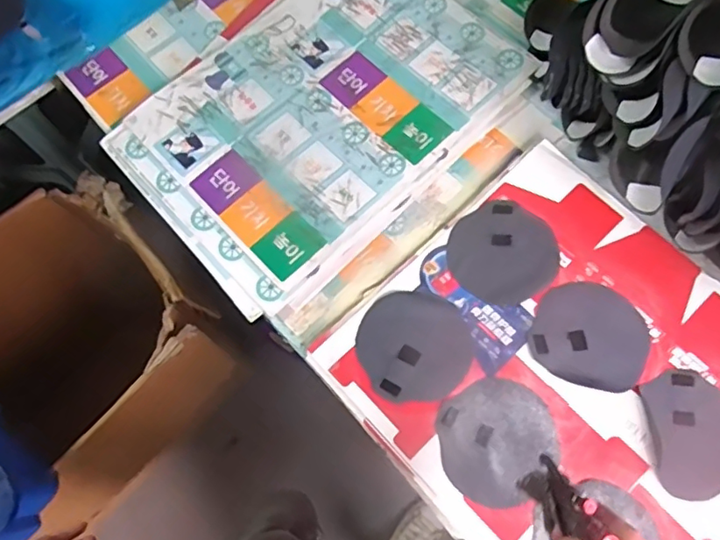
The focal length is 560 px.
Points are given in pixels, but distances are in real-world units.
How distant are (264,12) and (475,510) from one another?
0.855 metres

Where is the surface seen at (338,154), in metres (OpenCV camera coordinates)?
(-0.033, -0.175, 0.845)

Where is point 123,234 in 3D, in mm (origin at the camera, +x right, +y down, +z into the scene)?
(-446, -67, 1046)

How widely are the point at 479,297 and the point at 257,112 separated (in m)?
0.455

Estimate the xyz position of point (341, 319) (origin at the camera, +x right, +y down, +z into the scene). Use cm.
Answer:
(-2.6, 6.8, 76.8)

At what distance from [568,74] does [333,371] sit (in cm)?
53.0

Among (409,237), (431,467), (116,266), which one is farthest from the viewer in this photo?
(116,266)

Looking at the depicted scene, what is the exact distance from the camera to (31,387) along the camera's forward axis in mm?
1185

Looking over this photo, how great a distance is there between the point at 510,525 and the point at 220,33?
0.883 metres

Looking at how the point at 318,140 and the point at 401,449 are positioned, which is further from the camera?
the point at 318,140

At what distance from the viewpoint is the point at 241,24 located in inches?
38.11

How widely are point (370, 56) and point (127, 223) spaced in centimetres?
54.5

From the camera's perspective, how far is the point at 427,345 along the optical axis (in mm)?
746

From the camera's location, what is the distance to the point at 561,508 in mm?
494

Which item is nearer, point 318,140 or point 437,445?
point 437,445

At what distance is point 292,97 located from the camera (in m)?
0.895

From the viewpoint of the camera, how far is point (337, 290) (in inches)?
30.84

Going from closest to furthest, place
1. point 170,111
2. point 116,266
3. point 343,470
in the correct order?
point 170,111, point 116,266, point 343,470

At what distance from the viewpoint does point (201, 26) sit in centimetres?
97.3

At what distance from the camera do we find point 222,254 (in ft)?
2.615

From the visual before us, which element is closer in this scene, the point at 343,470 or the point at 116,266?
the point at 116,266

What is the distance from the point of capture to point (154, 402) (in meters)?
0.972

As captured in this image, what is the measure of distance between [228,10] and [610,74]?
65.5 centimetres
